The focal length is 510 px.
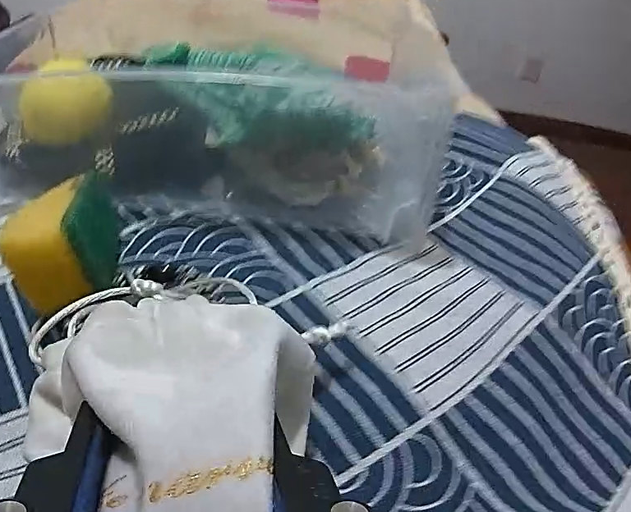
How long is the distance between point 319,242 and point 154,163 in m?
0.080

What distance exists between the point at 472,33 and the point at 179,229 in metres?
1.679

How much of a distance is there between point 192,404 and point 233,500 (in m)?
0.023

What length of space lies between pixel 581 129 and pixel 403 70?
1918mm

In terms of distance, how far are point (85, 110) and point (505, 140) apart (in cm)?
25.2

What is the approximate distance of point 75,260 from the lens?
0.518 ft

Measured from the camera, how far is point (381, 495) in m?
0.140

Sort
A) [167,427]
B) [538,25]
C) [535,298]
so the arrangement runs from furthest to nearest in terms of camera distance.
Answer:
[538,25] → [535,298] → [167,427]

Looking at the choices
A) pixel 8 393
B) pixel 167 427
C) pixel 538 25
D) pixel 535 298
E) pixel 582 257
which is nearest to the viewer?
pixel 167 427

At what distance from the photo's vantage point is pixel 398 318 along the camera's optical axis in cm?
19.7

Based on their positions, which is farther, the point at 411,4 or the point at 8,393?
the point at 411,4

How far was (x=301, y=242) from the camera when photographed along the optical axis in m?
0.226

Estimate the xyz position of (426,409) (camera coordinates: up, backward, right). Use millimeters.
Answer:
(-50, -166, 40)

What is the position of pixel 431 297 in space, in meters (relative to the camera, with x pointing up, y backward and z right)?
(-0.016, -0.208, 0.049)

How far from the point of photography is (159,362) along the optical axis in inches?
4.15

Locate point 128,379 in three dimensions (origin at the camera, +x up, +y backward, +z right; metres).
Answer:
(-0.026, -0.100, -0.039)

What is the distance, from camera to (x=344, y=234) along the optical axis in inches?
9.19

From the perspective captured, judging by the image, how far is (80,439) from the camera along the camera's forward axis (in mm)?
88

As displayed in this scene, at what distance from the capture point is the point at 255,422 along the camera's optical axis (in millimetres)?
98

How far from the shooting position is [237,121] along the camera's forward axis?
0.198 m

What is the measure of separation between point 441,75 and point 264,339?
0.460ft

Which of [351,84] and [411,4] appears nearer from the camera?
[351,84]
